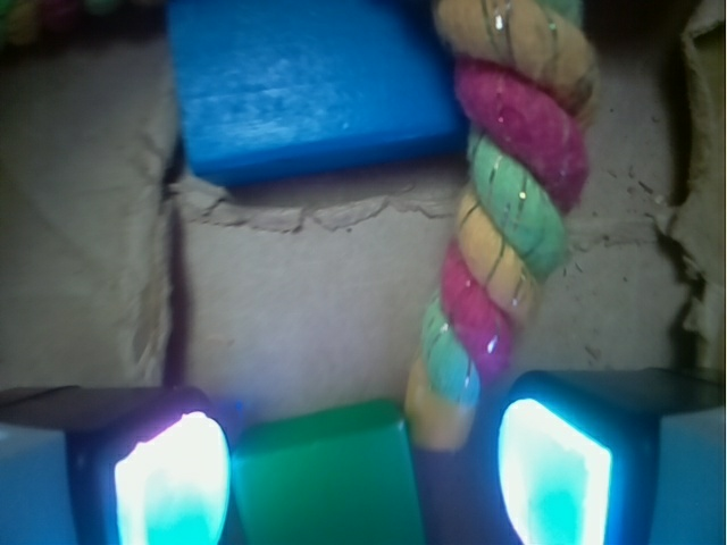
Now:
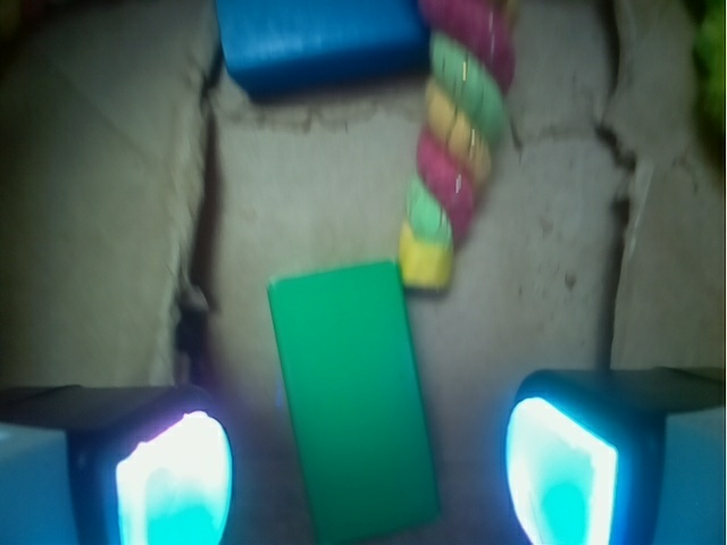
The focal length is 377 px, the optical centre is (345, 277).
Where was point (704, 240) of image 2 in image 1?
out of view
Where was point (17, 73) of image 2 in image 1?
out of view
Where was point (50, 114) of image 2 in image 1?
out of view
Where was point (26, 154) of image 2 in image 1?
out of view
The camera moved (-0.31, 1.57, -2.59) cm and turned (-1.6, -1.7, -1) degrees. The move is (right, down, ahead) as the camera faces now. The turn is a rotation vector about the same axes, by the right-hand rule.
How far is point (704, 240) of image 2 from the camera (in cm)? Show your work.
Same point in image 1: out of view, so can't triangulate
Depth ≈ 8.3 cm
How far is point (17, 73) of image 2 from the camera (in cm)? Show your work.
Same point in image 1: out of view, so can't triangulate
Depth ≈ 9.6 cm
